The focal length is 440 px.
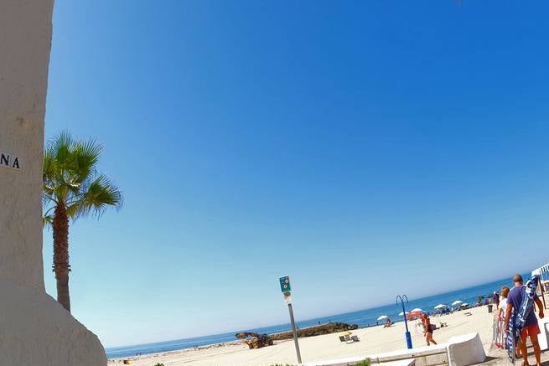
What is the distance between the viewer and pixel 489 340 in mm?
15875

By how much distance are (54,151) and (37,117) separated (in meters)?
8.17

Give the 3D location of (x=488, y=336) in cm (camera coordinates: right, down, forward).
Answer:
(830, 619, 1705)

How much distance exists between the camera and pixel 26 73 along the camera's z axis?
3970mm

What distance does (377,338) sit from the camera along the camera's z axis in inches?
932

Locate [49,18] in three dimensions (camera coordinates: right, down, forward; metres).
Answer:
(-2.10, -1.46, 4.18)

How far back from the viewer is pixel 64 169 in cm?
1134

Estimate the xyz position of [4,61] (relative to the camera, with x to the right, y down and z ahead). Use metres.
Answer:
(-2.37, -1.01, 3.88)

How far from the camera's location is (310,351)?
22.8 m

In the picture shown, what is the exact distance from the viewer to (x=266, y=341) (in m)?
35.4

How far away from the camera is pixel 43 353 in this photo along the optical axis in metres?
3.33

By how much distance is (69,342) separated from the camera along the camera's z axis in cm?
348

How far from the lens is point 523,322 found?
8.43 meters

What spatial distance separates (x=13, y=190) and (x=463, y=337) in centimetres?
1027
